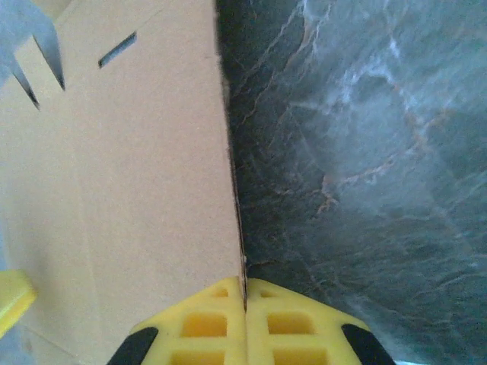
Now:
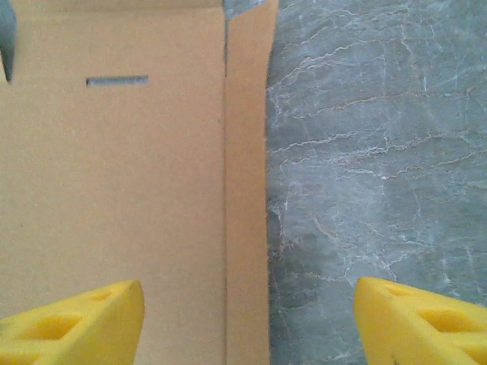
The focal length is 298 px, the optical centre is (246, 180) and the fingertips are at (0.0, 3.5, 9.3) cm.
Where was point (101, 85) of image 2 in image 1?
[108, 62]
